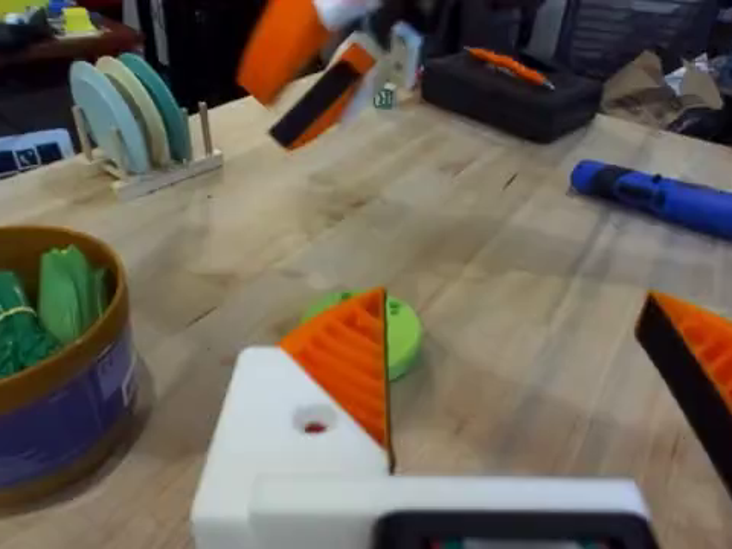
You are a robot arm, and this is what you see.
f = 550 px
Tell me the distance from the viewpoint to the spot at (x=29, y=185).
57.6cm.
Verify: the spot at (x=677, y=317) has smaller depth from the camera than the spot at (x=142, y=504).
Yep.
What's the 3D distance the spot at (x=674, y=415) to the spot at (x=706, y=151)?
58.7cm.
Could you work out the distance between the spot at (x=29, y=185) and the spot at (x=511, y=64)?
65.2cm.
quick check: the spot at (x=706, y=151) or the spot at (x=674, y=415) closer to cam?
The spot at (x=674, y=415).
